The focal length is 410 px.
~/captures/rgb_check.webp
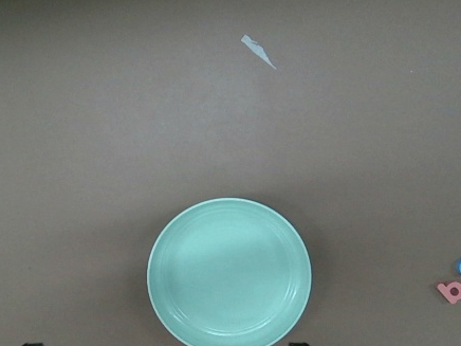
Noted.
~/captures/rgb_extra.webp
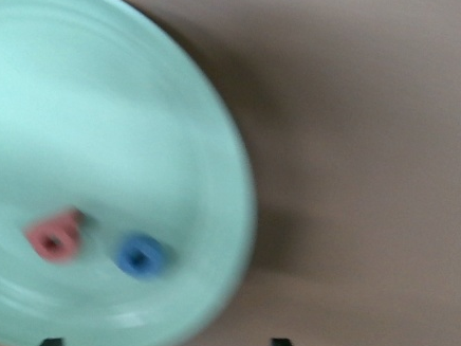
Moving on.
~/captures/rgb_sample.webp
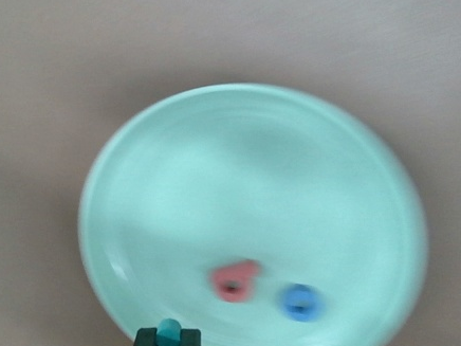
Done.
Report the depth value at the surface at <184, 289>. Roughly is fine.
Depth: 28cm.
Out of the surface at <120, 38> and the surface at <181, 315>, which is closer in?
Closer: the surface at <120, 38>
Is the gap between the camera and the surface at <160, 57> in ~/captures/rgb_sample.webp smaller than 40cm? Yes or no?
yes
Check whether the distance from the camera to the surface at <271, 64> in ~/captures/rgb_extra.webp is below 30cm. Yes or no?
yes
